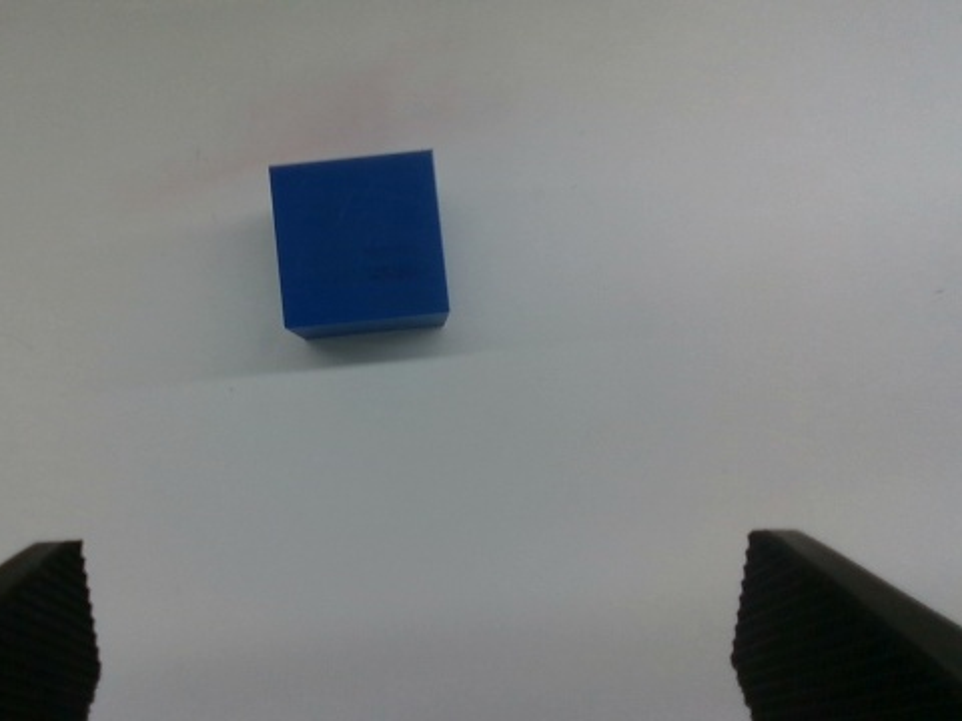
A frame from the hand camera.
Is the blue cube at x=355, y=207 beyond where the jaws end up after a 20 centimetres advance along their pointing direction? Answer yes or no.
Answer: No
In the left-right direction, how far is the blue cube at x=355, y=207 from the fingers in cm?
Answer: left 1.5
